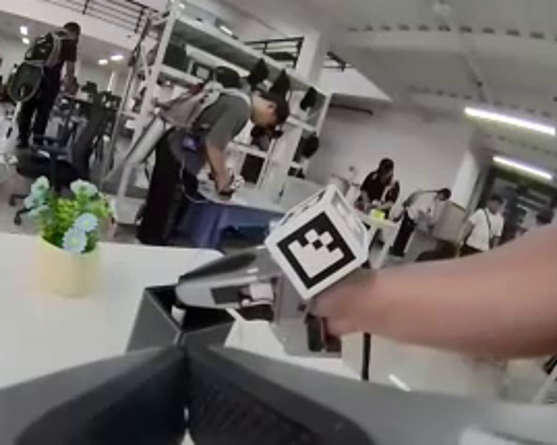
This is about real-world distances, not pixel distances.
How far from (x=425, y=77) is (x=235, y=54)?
10.733 ft

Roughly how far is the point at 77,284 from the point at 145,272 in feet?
0.64

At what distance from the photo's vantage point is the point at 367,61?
14.547 ft

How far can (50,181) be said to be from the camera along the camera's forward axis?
71.69 inches

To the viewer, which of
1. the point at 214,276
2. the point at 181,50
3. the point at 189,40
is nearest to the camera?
the point at 214,276

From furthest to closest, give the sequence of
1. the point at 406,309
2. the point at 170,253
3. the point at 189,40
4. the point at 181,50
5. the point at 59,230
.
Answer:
the point at 189,40 → the point at 181,50 → the point at 170,253 → the point at 59,230 → the point at 406,309

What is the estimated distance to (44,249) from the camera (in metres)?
0.40

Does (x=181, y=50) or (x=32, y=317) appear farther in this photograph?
(x=181, y=50)

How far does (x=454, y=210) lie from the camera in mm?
5271

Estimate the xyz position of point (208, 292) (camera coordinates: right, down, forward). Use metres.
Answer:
(-0.070, 0.075, 0.318)

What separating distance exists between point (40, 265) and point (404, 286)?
19.97 inches

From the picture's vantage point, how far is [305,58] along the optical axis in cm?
381.1

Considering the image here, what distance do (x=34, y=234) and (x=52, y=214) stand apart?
1860 millimetres

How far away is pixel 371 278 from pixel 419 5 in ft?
11.66

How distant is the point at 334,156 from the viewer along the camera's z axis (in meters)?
5.86

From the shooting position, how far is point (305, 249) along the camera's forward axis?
27.9cm

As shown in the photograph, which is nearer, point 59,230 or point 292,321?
point 292,321

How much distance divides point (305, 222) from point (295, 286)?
6.1 centimetres

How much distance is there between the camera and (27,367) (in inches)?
10.63

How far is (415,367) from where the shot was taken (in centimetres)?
239.9

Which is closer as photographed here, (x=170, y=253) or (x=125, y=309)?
(x=125, y=309)

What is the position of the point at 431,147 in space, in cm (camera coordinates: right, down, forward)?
(264.0, -119.9, 532.7)

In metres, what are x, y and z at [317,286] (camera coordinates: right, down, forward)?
(0.035, 0.056, 0.283)
